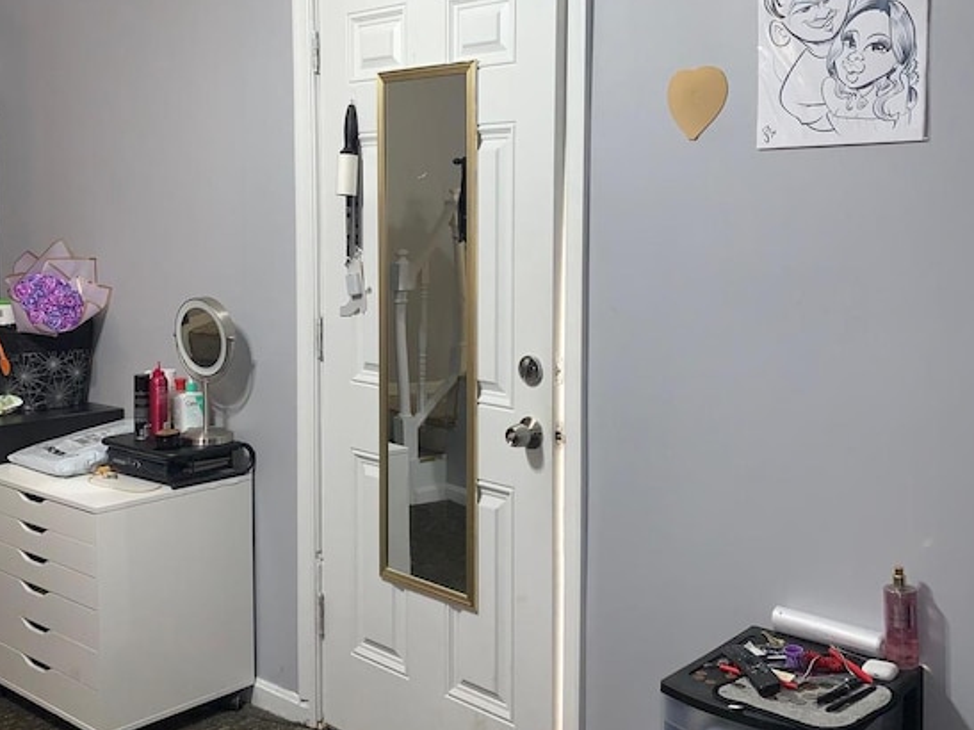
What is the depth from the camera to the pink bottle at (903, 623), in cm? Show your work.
Opposite edges: (901, 566), (900, 668)
True span across the view ≈ 17.9 cm
Span in pixels = √((901 − 900)² + (668 − 566)²) = 102 px
Focal length ≈ 1160 px
Depth = focal length × true span / span in pixels = 1160 × 17.9 / 102 = 203.6 cm
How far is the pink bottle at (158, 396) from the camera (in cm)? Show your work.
Opposite edges: (159, 365), (159, 436)
True span across the view ≈ 20.1 cm
Span in pixels = 436 − 365 = 71 px
Depth = focal length × true span / span in pixels = 1160 × 20.1 / 71 = 328.4 cm
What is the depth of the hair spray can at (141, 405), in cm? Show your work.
Opposite edges: (142, 372), (141, 438)
True span across the view ≈ 18.7 cm
Span in pixels = √((142 − 141)² + (438 − 372)²) = 66 px
Depth = focal length × true span / span in pixels = 1160 × 18.7 / 66 = 328.7 cm
